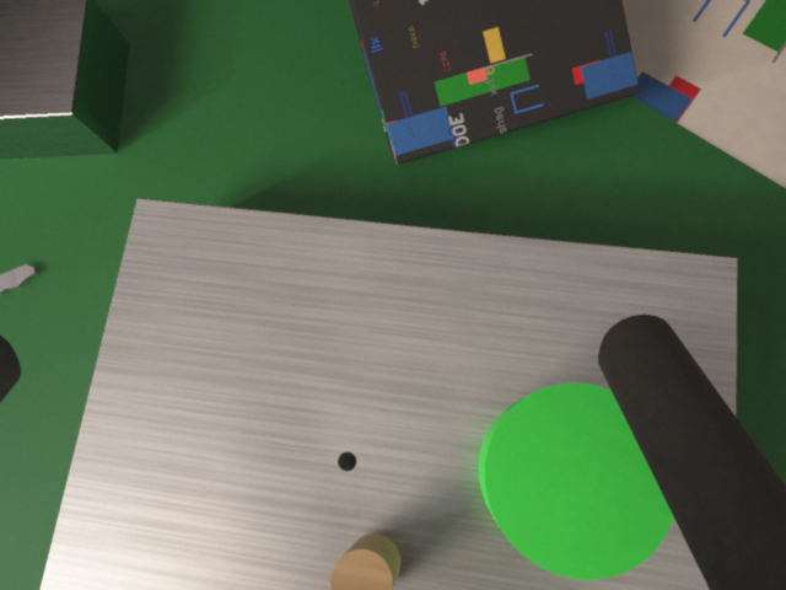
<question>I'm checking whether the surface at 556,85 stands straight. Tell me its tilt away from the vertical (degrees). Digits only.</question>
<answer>64</answer>
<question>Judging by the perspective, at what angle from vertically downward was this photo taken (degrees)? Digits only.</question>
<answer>15</answer>
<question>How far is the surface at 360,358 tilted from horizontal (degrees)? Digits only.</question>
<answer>0</answer>
